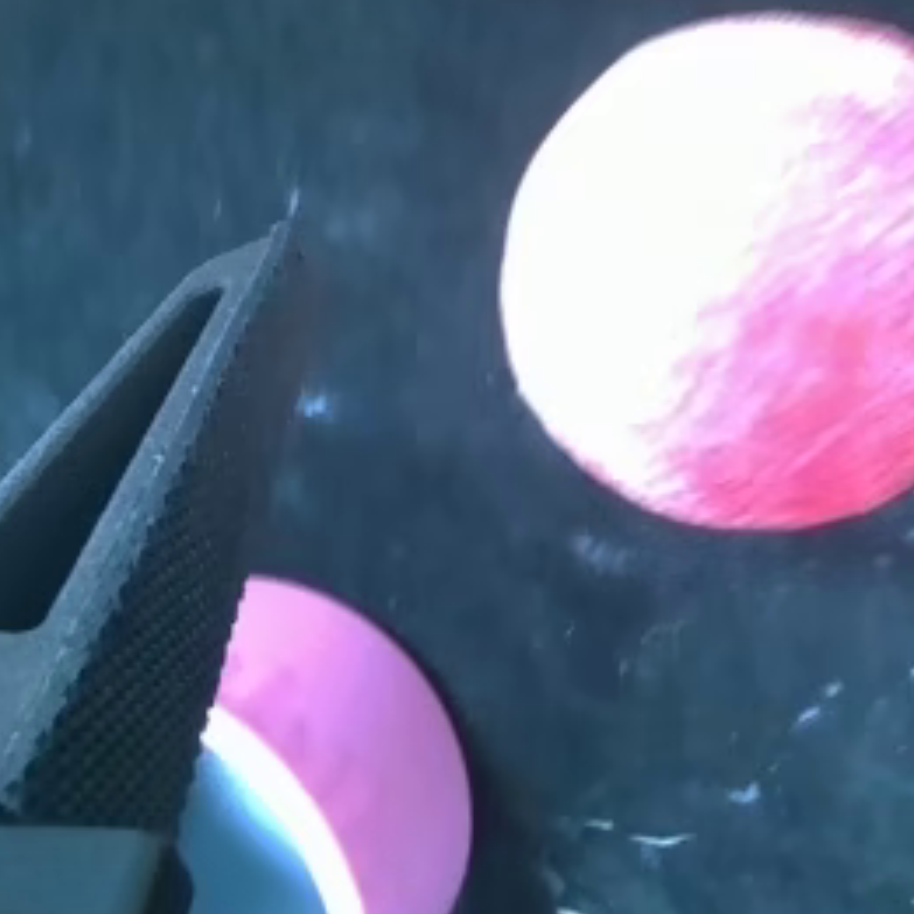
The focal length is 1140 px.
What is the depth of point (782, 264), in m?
0.121
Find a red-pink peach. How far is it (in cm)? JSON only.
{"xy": [765, 274], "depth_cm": 12.1}
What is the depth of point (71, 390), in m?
0.215
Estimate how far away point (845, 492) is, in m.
0.135
